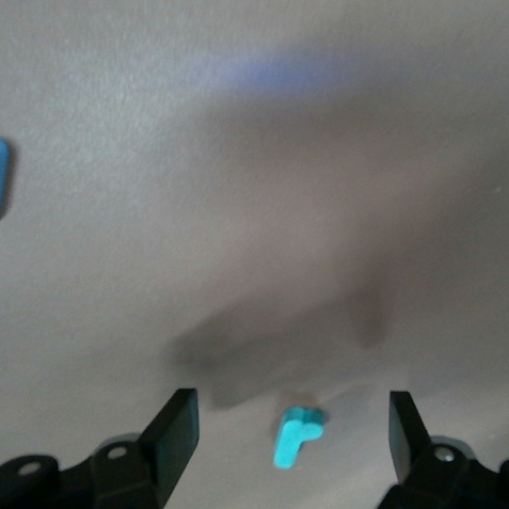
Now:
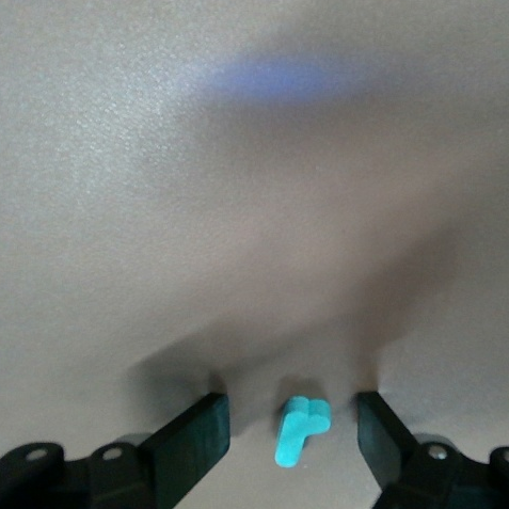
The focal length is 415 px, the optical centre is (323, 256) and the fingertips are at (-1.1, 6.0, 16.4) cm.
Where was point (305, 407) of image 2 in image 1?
[301, 416]
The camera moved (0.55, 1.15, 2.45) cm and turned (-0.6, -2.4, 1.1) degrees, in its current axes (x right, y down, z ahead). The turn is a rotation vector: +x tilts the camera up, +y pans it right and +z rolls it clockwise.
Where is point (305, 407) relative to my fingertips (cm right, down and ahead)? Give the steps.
Same point in image 1: (301, 416)
Lens distortion: small
Corrected for the turn = (301, 416) rotated by (0.6, 2.4, -1.1) degrees = (321, 411)
Shift in x = 321 - 305 = 16 px
Pixels from centre = 321 - 323 = -2 px
Depth = (focal length × move right - pixels from centre × move ahead) / shift = (415 × 0.55 - (-2) × 2.45) / 16 = (228.25 - (-4.9)) / 16 = 233.15 / 16 = 14.6 cm
Right of the camera = (x - centre x) × depth / focal length = (305 - 323) × 14.6 / 415 = -0.6 cm
Down from the camera = (y - centre y) × depth / focal length = (407 - 256) × 14.6 / 415 = 5.3 cm
Offset = (right, down, depth) - fingertips = (-0.6, 5.3, 14.6) - (-1.1, 6.0, 16.4) = (0.5, -0.7, -1.8) cm
Would closing now pinch that exact spot? yes
